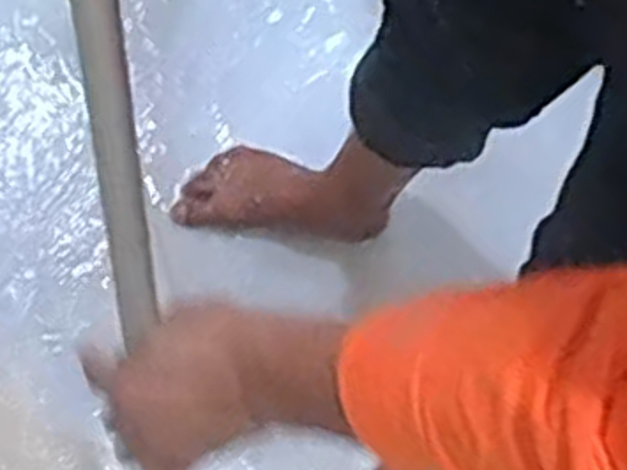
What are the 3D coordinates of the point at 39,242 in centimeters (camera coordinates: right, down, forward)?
(-32.1, 0.8, 124.2)

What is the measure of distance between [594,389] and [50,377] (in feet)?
3.04

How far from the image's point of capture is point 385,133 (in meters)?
1.11

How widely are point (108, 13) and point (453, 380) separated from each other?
0.22 m

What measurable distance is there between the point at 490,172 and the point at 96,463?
519mm

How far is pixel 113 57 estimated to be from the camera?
505 millimetres

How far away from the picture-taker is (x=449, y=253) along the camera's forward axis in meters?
1.21

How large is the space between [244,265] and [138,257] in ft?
2.22

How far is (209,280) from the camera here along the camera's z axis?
4.094 feet

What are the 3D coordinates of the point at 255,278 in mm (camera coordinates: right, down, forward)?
(-69, 50, 1258)

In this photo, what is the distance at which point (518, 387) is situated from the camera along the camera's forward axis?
392 mm

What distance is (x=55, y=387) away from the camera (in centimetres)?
120.1

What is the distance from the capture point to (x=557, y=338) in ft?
1.30

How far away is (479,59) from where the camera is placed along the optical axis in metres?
0.91

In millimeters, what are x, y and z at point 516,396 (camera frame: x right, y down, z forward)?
(66, 55, 392)

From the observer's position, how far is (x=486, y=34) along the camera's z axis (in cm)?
88.4
